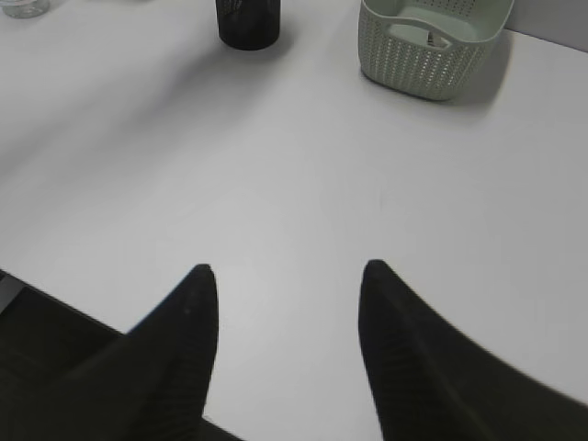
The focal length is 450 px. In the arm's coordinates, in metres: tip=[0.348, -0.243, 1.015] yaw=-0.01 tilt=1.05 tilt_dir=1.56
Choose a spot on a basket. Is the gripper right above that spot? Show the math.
Basket: at (417, 65)
Where the gripper would land: (285, 439)
Error right in the image ≈ 0.141 m
Error up in the image ≈ 0.344 m
Image right, in the arm's axes = (cos(yaw), sin(yaw)) = (cos(-0.01), sin(-0.01)) = (1.000, -0.010)
Image up, in the arm's axes = (-sin(yaw), cos(yaw)) = (0.010, 1.000)
Move = error right · image right + error up · image up = 0.141 · (1.000, -0.010) + 0.344 · (0.010, 1.000) = (0.144, 0.343) m
New position = tip + move = (0.348, -0.243) + (0.144, 0.343) = (0.492, 0.100) m
Length of the move = √(0.144² + 0.343²) = 0.372 m
Lined up (within 0.02 m)? 0.372 ≥ 0.02, so no
